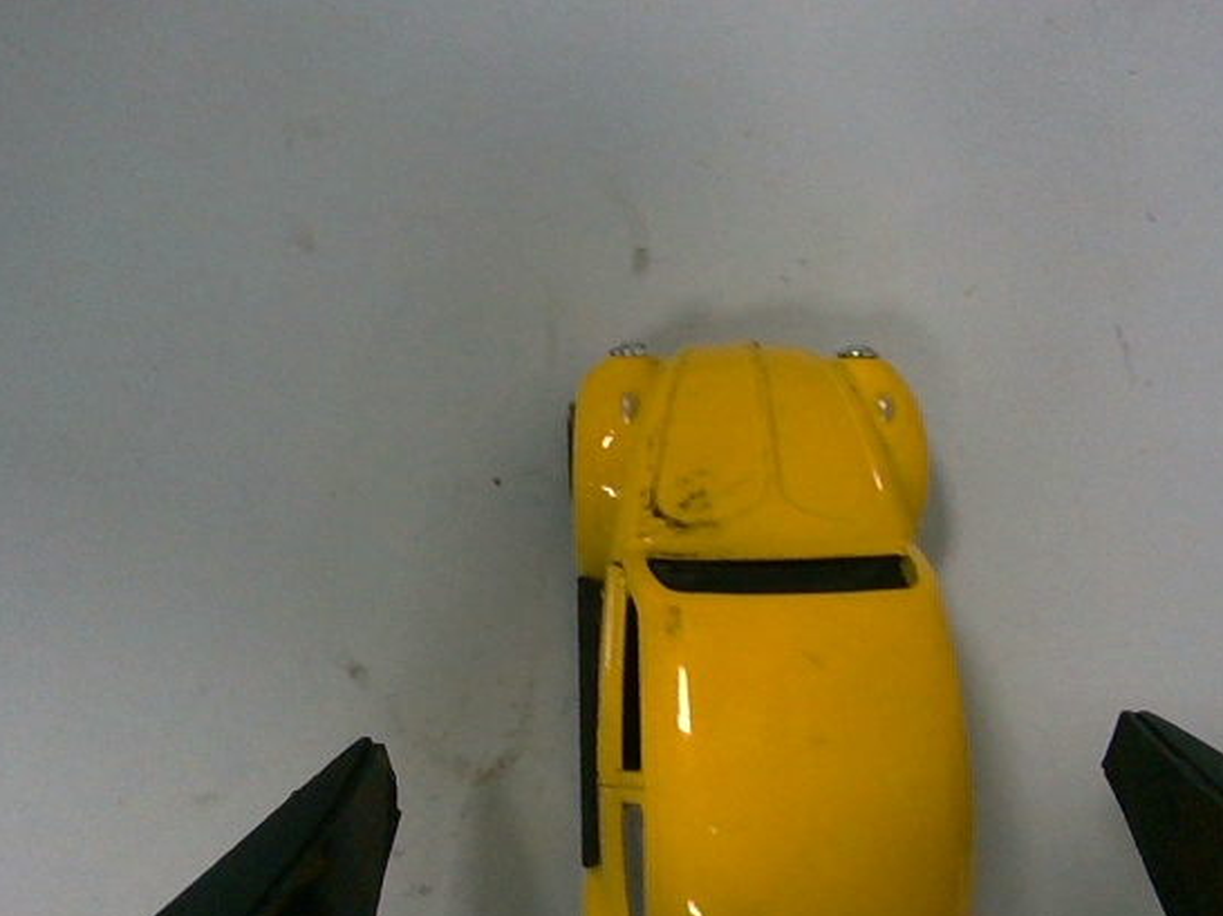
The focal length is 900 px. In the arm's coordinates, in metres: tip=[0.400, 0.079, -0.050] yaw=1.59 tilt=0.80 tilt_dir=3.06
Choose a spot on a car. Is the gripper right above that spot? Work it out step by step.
Car: pixel (778, 798)
Spot straight below the gripper: (711, 746)
Error right in the picture ≈ 0.004 m
Error up in the picture ≈ -0.006 m
Picture right, in the arm's axes = (cos(yaw), sin(yaw)) = (cos(1.59), sin(1.59)) = (-0.019, 1.000)
Picture up, in the arm's axes = (-sin(yaw), cos(yaw)) = (-1.000, -0.019)
Move = error right * picture right + error up * picture up = 0.004 * (-0.019, 1.000) + (-0.006) * (-1.000, -0.019) = (0.006, 0.004) m
Target = tip + move = (0.400, 0.079) + (0.006, 0.004) = (0.406, 0.083) m
Distance to move = sqrt(0.006^2 + 0.004^2) = 0.007 m
Lined up (within 0.02 m)? 0.007 < 0.02, so yes
